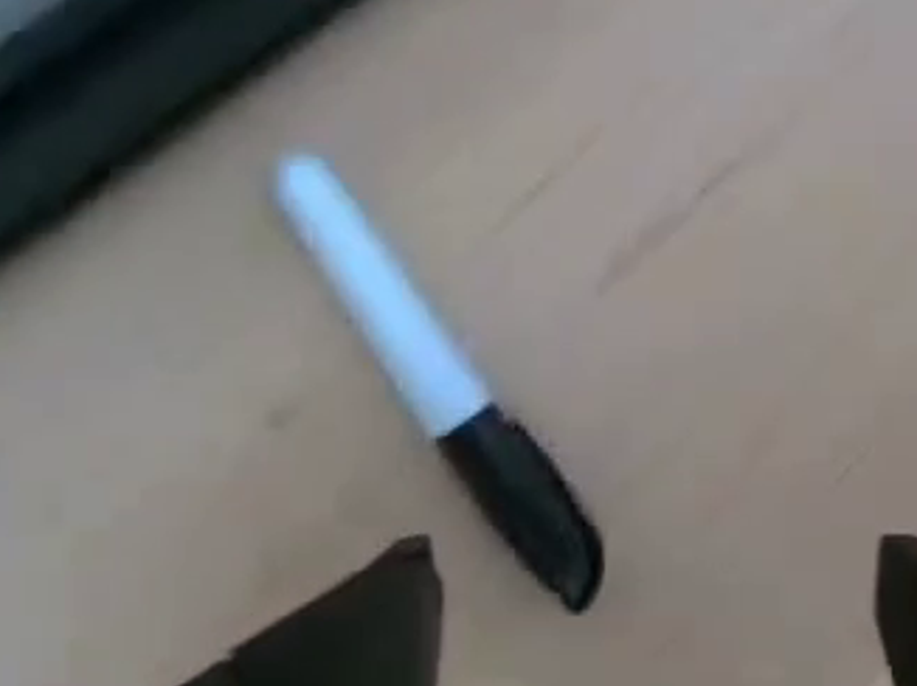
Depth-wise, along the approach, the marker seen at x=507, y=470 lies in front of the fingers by 4.2 centimeters.
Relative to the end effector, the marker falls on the left.
